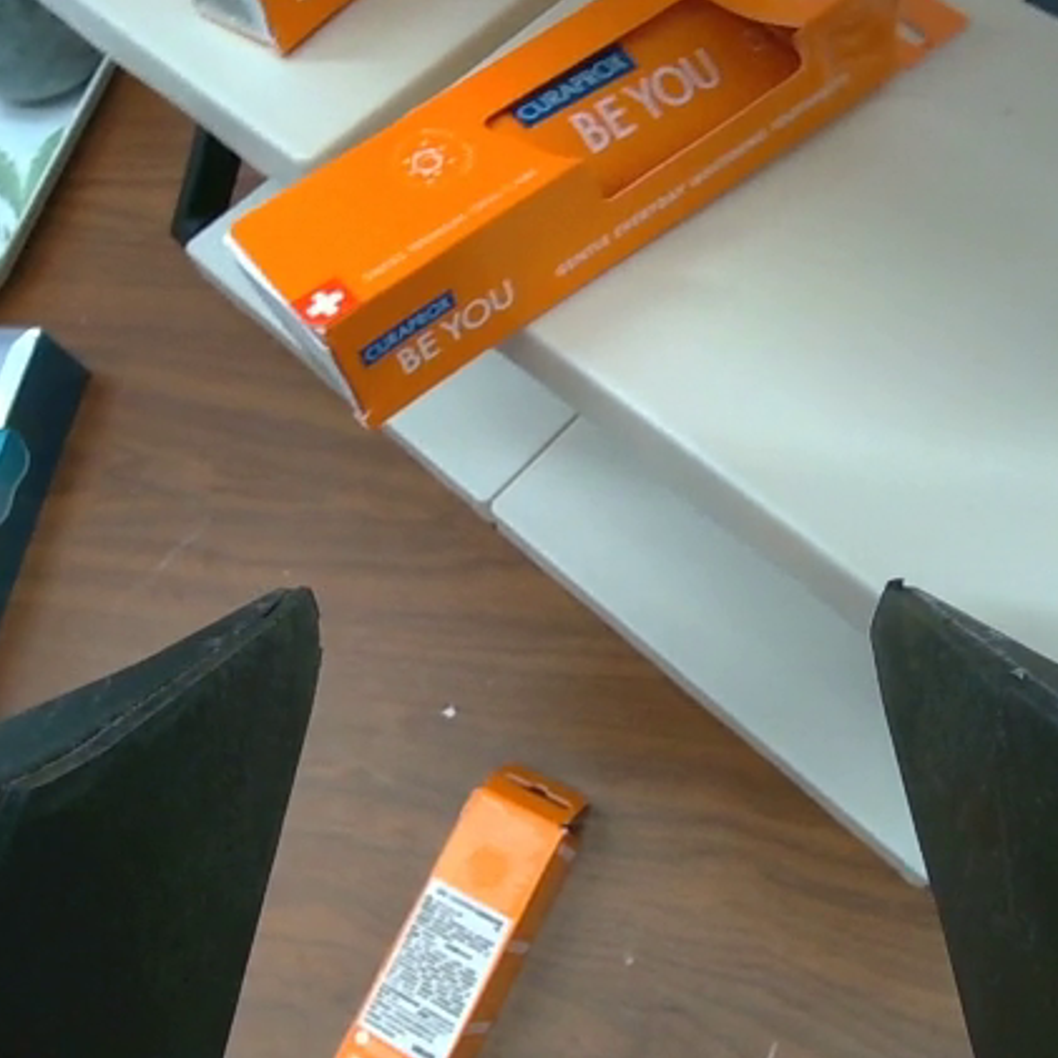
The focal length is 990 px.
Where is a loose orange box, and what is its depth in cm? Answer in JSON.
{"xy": [446, 936], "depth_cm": 35.3}
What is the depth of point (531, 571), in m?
0.445
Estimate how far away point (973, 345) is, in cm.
20.8
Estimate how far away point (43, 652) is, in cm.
45.4
